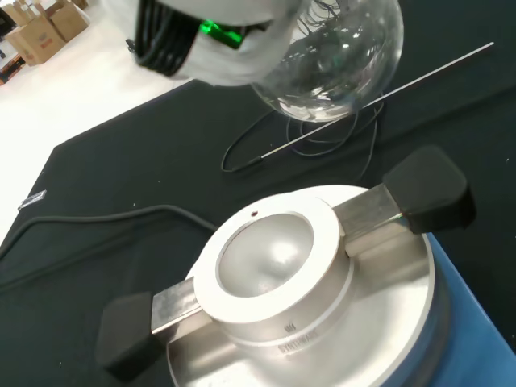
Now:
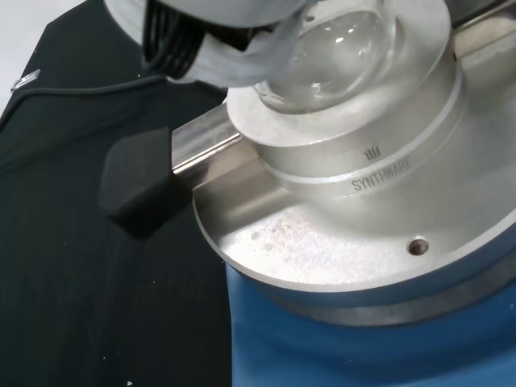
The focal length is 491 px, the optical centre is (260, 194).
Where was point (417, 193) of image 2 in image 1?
[322, 357]
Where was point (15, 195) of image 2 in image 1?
[17, 314]
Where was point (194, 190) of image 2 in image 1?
[168, 344]
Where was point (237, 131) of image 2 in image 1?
[198, 304]
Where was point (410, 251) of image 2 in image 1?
out of view
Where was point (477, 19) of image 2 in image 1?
[359, 234]
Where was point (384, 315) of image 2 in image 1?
out of view
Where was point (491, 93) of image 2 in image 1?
[375, 280]
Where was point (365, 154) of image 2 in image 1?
[285, 328]
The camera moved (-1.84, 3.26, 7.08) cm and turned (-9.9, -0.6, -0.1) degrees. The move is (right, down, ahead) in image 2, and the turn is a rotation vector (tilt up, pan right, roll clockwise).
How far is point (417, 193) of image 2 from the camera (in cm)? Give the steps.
In image 1: (322, 357)
Lens distortion: small
With the camera's turn undone = (322, 357) rotated by (9.9, 0.6, 0.1) degrees = (324, 267)
Disparity in x = 324 - 417 = -93 px
Pixels from centre = 324 - 260 = 64 px
Depth = (focal length * move right - pixels from centre * move ahead) / disparity = (491 * (-1.84) - 64 * 7.08) / (-93) = (-903.44 - 453.12) / (-93) = -1356.56 / (-93) = 14.6 cm
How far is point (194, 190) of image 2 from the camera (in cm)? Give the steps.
In image 1: (168, 344)
Lens distortion: small
With the camera's turn undone = (168, 344) rotated by (9.9, 0.6, 0.1) degrees = (176, 255)
Disparity in y = 255 - 190 = 65 px
Pixels from centre = 255 - 194 = 61 px
Depth = (focal length * move down - pixels from centre * move ahead) / disparity = (491 * 3.26 - 61 * 7.08) / 65 = (1600.66 - 431.88) / 65 = 1168.78 / 65 = 18.0 cm
